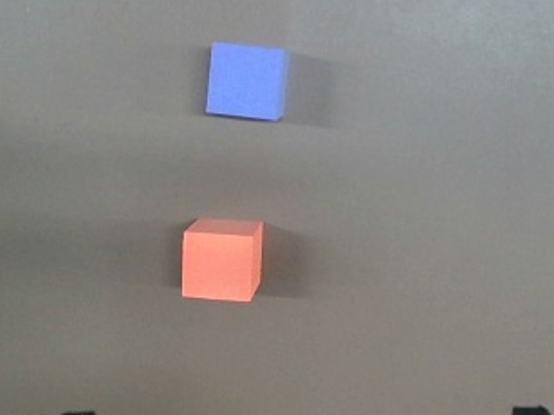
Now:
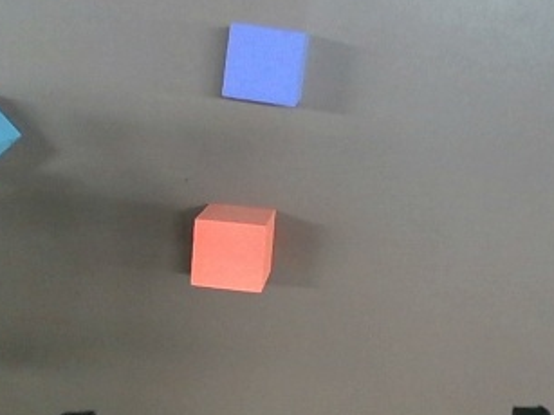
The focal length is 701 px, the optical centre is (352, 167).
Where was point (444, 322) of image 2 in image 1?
[431, 327]
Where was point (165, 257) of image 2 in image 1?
[155, 270]
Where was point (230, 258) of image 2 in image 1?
[219, 270]
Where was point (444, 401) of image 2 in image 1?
[434, 406]
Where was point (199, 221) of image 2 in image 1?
[188, 234]
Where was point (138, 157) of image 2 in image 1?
[128, 175]
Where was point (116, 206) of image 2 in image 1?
[108, 223]
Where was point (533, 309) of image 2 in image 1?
[517, 311]
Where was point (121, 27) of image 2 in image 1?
[109, 51]
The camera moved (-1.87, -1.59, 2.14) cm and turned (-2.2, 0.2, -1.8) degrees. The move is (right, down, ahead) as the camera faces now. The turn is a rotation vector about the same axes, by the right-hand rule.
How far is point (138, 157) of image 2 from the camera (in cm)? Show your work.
Same point in image 1: (128, 175)
Lens distortion: small
With the camera's turn undone = (128, 175) rotated by (2.2, -0.2, 1.8) degrees = (125, 141)
Shift in y = 141 - 157 = -16 px
Pixels from centre = 141 - 167 = -26 px
Depth = (focal length × move down - pixels from centre × move ahead) / shift = (701 × (-1.59) - (-26) × 2.14) / (-16) = (-1114.59 - (-55.64)) / (-16) = -1058.95 / (-16) = 66.2 cm
